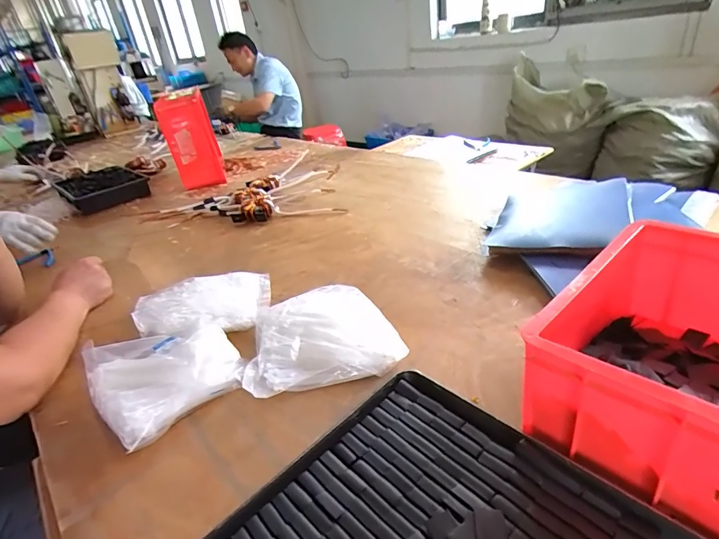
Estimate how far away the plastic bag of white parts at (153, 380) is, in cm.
58.7
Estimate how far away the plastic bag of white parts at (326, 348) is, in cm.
60.5
